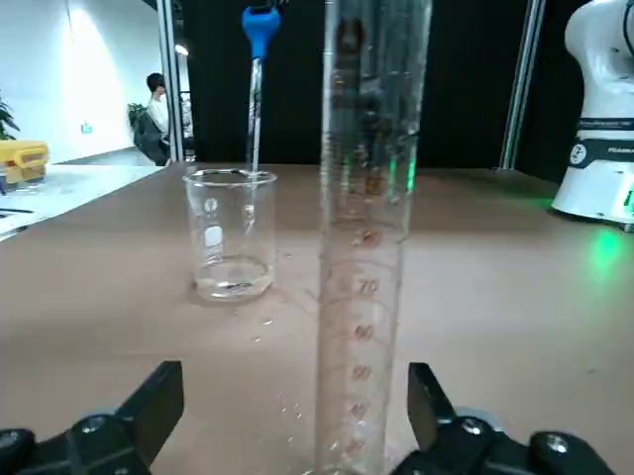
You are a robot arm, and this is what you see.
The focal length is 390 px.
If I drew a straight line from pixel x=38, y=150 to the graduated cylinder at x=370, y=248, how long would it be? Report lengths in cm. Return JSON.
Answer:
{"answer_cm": 107.2}
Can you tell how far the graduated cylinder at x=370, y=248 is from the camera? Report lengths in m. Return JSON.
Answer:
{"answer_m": 0.127}
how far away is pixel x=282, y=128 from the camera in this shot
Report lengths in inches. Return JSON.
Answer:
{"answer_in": 51.5}
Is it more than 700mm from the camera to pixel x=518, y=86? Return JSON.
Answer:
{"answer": true}
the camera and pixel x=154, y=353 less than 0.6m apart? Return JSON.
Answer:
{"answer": true}
